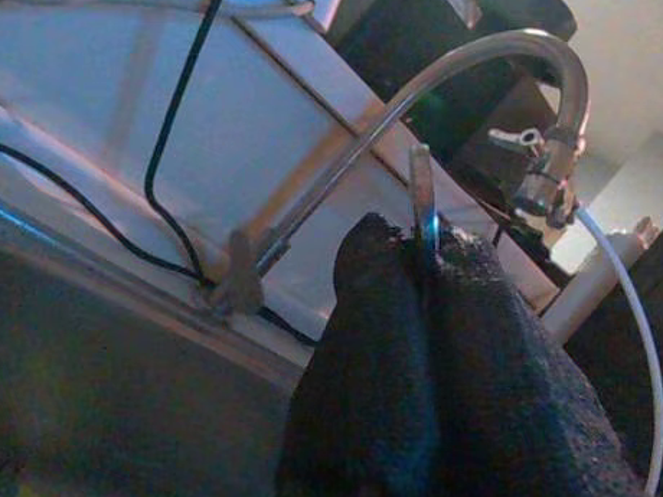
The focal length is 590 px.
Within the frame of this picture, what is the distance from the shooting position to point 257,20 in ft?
1.436

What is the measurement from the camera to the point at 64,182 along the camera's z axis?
1.467ft

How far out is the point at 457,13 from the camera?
620 millimetres

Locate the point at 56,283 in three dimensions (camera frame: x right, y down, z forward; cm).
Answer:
(-18.2, 2.3, 39.3)

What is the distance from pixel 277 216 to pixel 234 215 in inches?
1.61

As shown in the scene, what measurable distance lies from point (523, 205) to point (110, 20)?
12.71 inches

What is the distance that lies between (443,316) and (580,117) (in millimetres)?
332

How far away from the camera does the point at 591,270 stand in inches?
24.79

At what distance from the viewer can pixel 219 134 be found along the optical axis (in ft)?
1.606

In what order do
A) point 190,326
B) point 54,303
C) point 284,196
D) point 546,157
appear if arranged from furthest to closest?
point 284,196, point 190,326, point 54,303, point 546,157

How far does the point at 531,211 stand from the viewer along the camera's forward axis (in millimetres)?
346

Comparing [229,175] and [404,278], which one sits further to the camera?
[229,175]

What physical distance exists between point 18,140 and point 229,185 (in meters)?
0.165

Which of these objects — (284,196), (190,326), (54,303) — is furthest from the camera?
(284,196)

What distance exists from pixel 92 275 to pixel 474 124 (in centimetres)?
42.2

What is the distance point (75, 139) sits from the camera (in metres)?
0.454

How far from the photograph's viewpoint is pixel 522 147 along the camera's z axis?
0.343 m

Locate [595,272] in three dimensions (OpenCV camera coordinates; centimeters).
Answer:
(29.3, 2.8, 62.3)

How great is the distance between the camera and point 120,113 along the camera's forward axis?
455 millimetres

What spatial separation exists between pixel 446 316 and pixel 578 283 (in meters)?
0.619

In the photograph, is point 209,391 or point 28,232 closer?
point 28,232

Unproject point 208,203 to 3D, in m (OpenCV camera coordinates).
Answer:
(-0.109, -0.039, 0.513)
